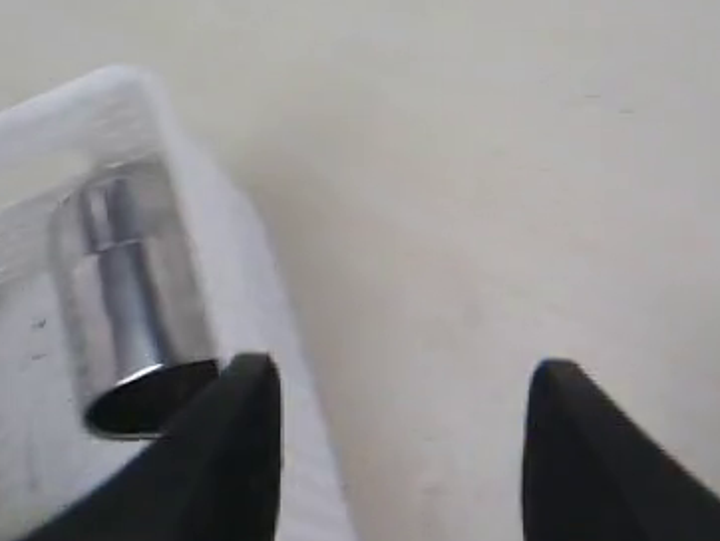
Question: Estimate the distance from the camera to the spot at [343, 150].
Answer: roughly 37.7 cm

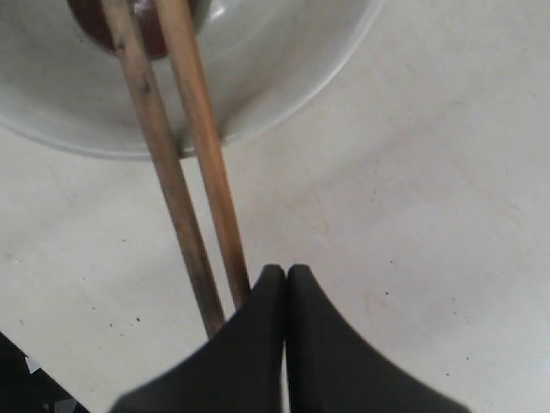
Question: Estimate the distance from the camera to the spot at [263, 291].
Answer: roughly 9.7 cm

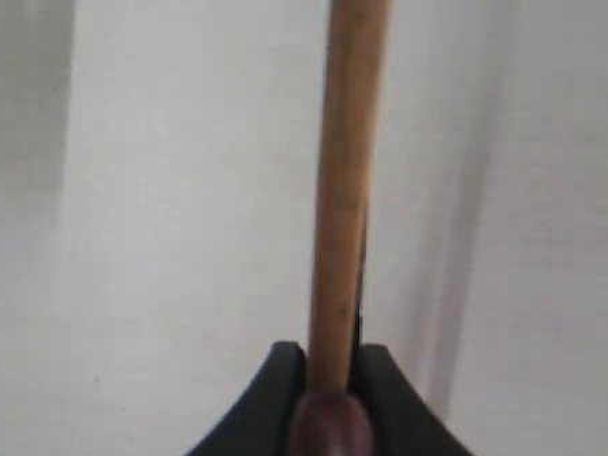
Question: Estimate the distance from the camera to the spot at [224, 75].
Answer: roughly 21.9 cm

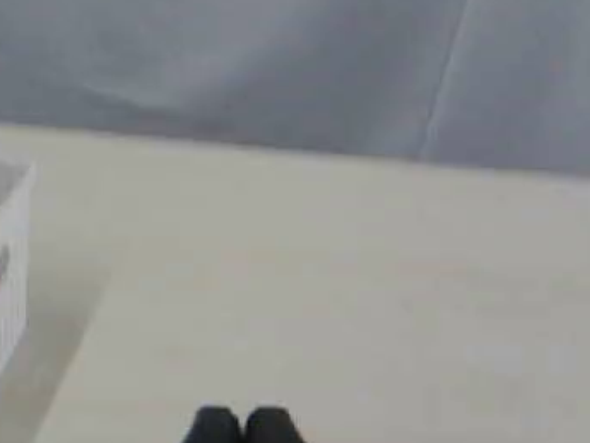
Question: Estimate the distance from the camera to the spot at [5, 48].
Answer: roughly 101.3 cm

